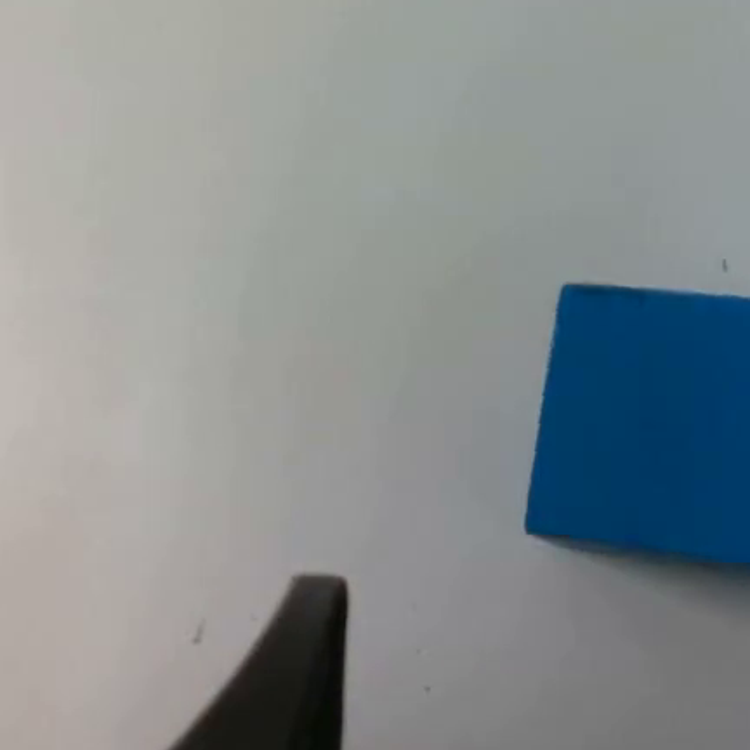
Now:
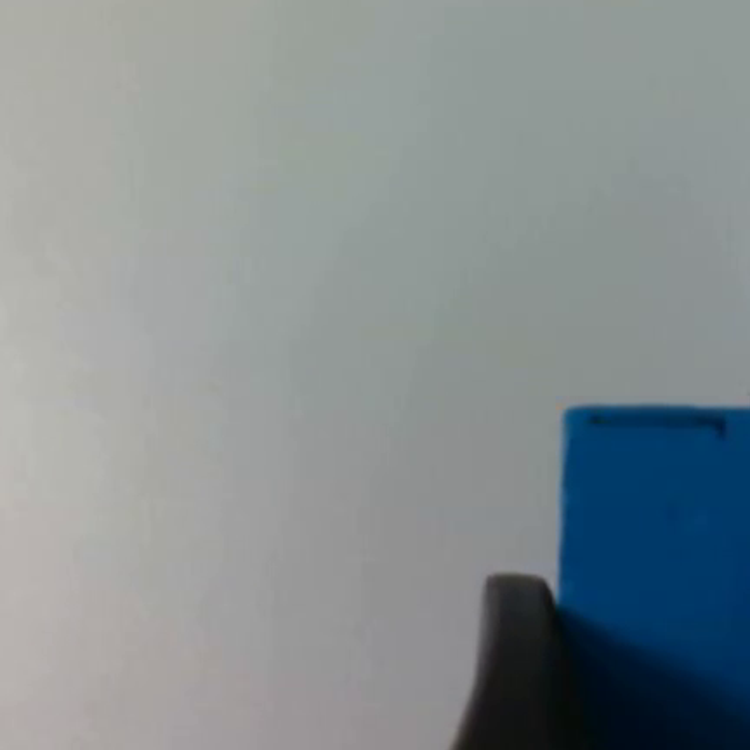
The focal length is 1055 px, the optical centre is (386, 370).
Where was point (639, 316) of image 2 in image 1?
[647, 182]
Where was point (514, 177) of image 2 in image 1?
[551, 67]
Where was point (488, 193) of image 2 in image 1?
[529, 79]
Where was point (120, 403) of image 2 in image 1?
[221, 244]
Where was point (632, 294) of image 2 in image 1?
[643, 163]
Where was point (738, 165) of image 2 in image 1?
[735, 61]
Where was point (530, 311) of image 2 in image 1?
[559, 176]
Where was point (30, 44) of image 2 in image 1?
out of view
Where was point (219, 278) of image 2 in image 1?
[305, 145]
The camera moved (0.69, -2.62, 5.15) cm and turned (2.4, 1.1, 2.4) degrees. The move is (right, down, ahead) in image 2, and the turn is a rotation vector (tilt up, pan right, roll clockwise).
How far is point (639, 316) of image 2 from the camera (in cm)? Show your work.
Match in image 1: (647, 182)
Lens distortion: small
Without the rotation = (647, 182) rotated by (-2.4, -1.1, -2.4) degrees = (617, 218)
Shift in y = 218 - 316 = -98 px
Pixels from centre = 218 - 370 = -152 px
Depth = (focal length * move down - pixels from centre * move ahead) / shift = (1055 * (-2.62) - (-152) * 5.15) / (-98) = (-2764.1 - (-782.8)) / (-98) = -1981.3 / (-98) = 20.2 cm
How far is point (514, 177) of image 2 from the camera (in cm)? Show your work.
Match in image 1: (551, 67)
Lens distortion: small
Without the rotation = (551, 67) rotated by (-2.4, -1.1, -2.4) degrees = (517, 109)
Shift in y = 109 - 177 = -68 px
Pixels from centre = 109 - 370 = -261 px
Depth = (focal length * move down - pixels from centre * move ahead) / shift = (1055 * (-2.62) - (-261) * 5.15) / (-68) = (-2764.1 - (-1344.15)) / (-68) = -1419.95 / (-68) = 20.9 cm
